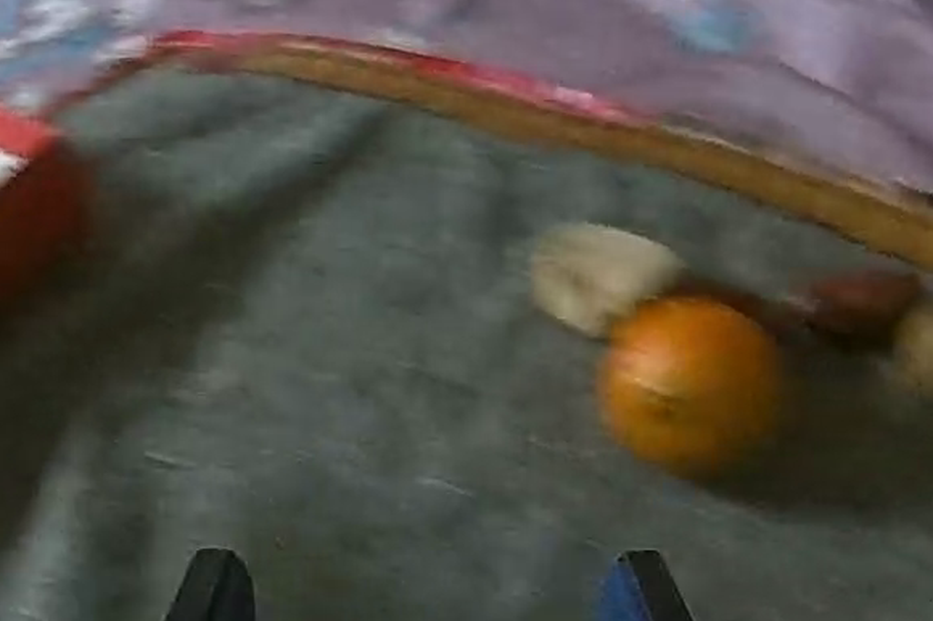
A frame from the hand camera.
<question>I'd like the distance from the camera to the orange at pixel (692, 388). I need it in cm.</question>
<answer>Maybe 17.7 cm.</answer>
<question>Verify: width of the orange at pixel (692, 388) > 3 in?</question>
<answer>Nope</answer>
